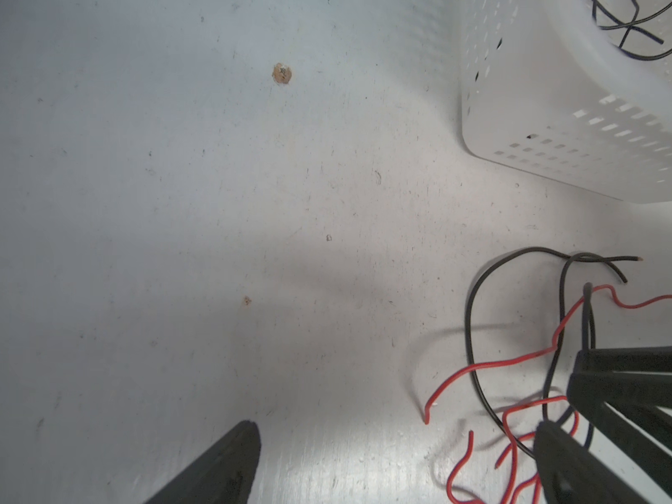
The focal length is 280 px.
<question>the depth at the point at <465, 179>?
1. 4.8 cm
2. 19.0 cm
3. 9.5 cm</question>
<answer>2</answer>
<question>the depth at the point at <629, 209>?
1. 22.6 cm
2. 15.3 cm</question>
<answer>1</answer>
<question>the depth at the point at <324, 358>?
1. 14.7 cm
2. 23.5 cm</question>
<answer>1</answer>
